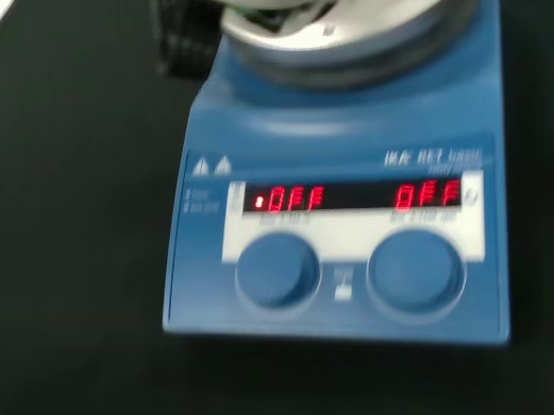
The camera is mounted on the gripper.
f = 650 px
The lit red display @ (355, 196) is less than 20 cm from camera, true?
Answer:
no
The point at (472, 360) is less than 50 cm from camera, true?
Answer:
yes
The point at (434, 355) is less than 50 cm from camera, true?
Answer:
yes
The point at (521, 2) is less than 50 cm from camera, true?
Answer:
yes
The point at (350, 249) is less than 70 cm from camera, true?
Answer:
yes
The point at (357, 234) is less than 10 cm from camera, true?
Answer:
no
